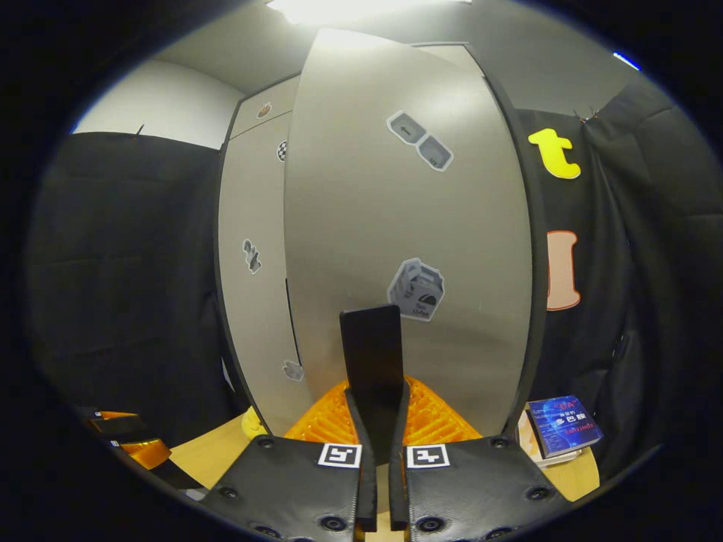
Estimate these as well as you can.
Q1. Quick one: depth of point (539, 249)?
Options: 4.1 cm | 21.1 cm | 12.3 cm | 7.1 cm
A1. 21.1 cm

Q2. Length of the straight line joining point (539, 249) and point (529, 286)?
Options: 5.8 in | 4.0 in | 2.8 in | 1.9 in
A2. 1.9 in

